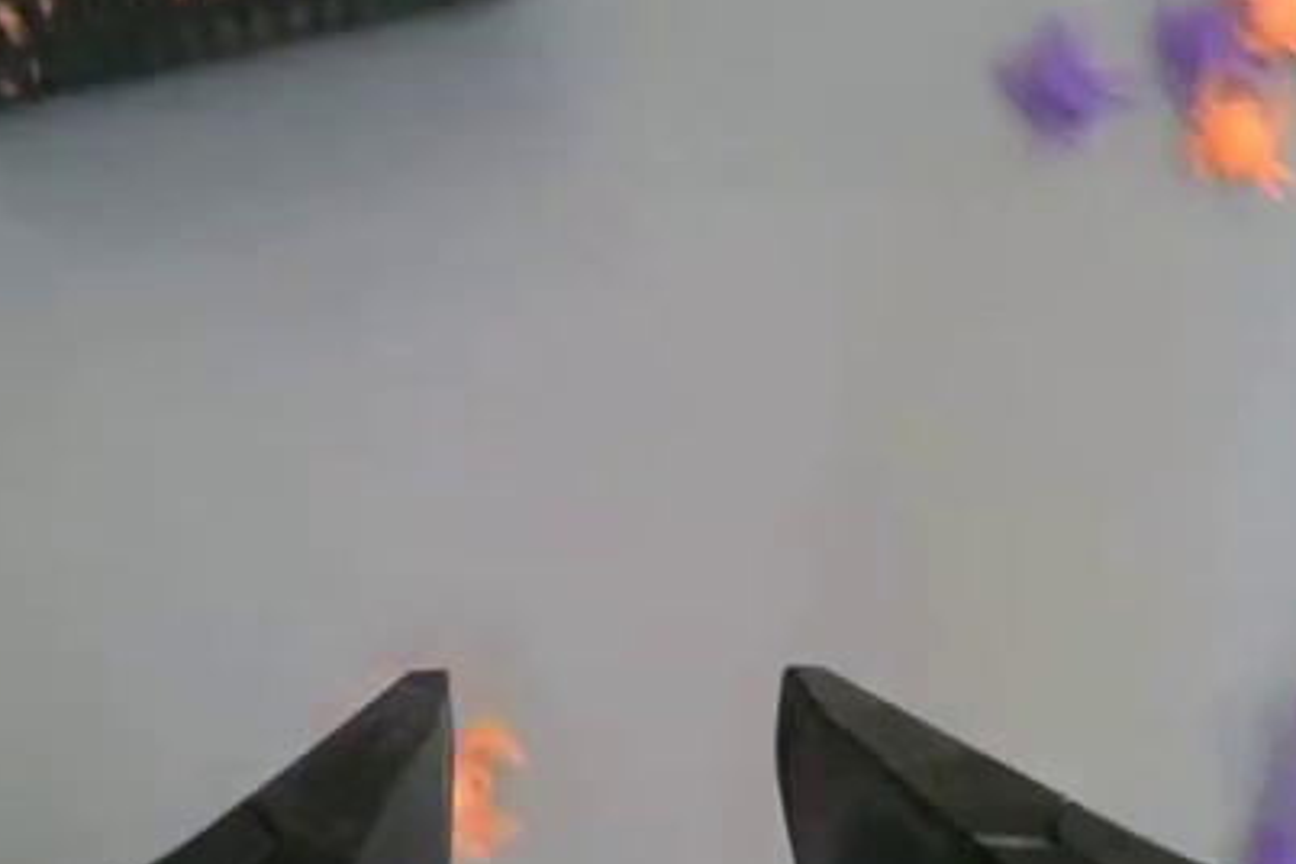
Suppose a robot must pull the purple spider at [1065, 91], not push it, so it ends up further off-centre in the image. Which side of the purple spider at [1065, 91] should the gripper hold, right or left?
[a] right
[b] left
a
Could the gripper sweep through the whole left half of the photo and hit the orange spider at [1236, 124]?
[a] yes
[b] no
b
